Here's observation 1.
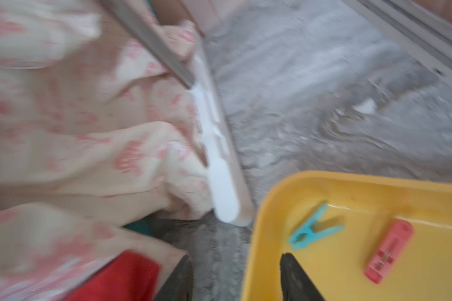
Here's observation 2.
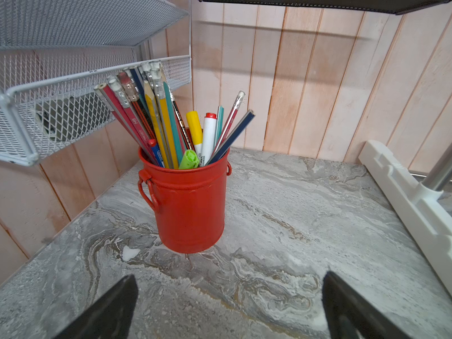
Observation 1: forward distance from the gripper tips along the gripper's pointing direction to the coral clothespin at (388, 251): 6 centimetres
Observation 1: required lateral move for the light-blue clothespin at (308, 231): Right
